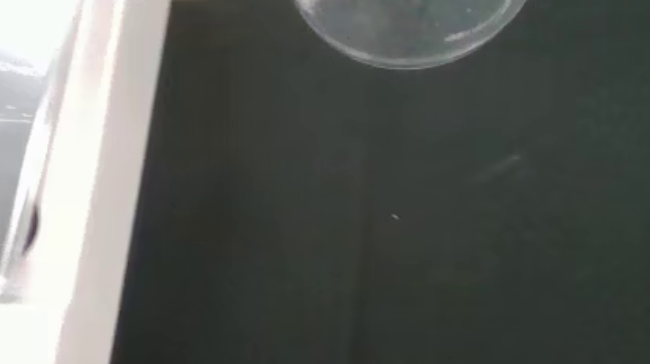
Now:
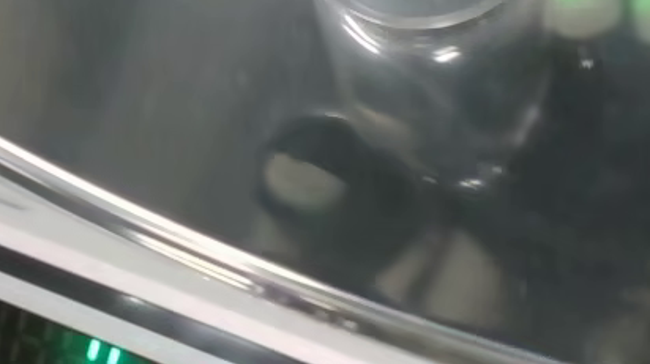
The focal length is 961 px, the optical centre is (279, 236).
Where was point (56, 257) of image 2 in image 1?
out of view
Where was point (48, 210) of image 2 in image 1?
out of view
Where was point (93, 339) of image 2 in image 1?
out of view
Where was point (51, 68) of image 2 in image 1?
out of view
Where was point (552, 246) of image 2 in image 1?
out of view
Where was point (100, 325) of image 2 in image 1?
out of view
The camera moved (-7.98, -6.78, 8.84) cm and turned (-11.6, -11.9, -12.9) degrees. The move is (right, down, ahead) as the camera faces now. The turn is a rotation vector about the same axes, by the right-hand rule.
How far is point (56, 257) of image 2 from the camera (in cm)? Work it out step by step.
In image 1: out of view, so can't triangulate
Estimated depth ≈ 20.4 cm
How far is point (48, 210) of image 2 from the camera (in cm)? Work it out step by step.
In image 1: out of view, so can't triangulate
Estimated depth ≈ 20.3 cm
